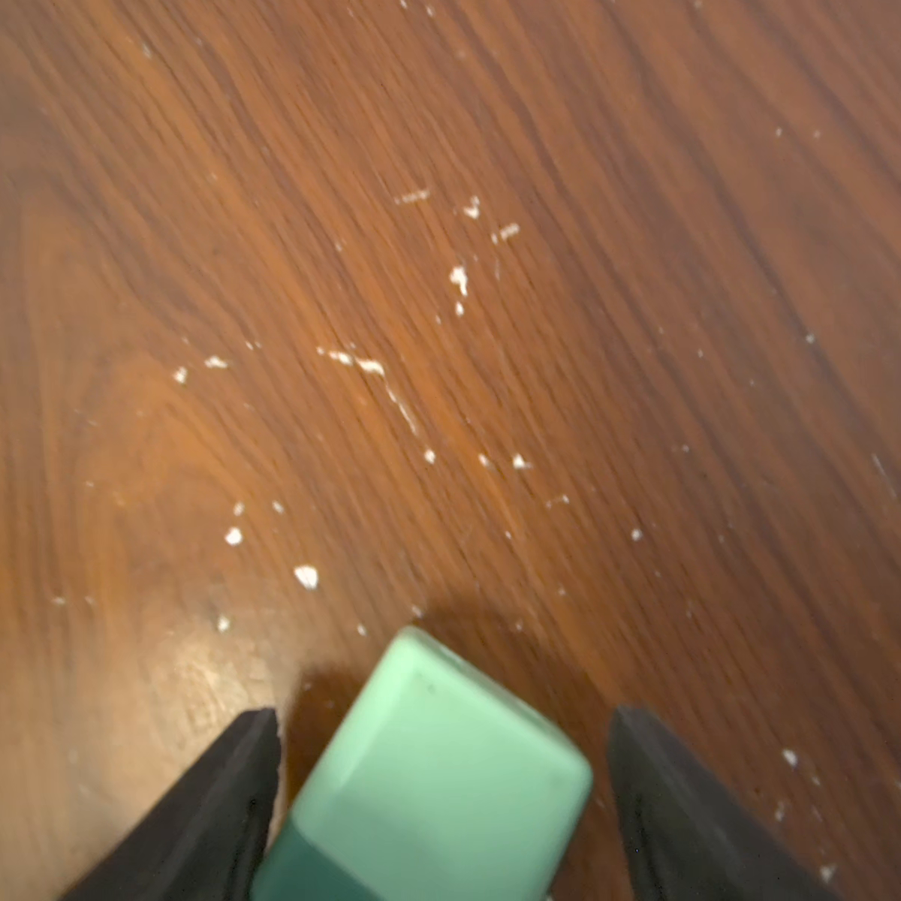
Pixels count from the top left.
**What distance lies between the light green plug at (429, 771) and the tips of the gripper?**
1.6 centimeters, roughly.

